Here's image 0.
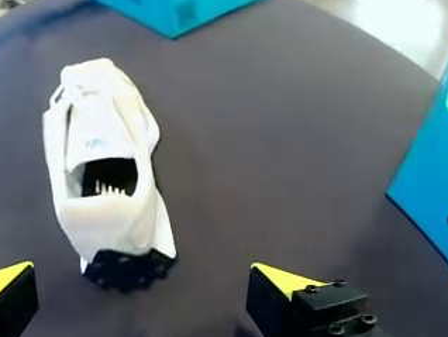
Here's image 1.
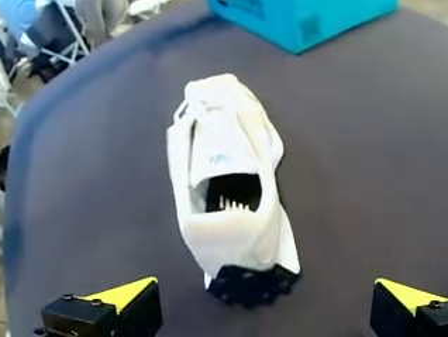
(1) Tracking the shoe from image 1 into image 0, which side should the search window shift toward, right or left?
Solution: left
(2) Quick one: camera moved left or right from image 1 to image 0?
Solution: right
